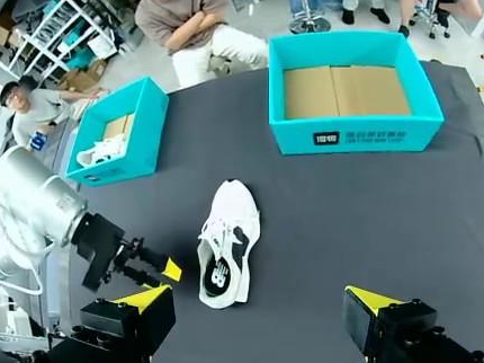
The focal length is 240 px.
- Would the teal shoebox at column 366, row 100 sit on the left once the photo is rotated through 180 degrees?
- yes
- If you rotated the image a half turn, which side of the shoe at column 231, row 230 would the teal shoebox be on, left or right?
- left
- Reading the image line by line, starting at the top like a page of text, which of the teal shoebox or the shoe comes earlier?
- the teal shoebox
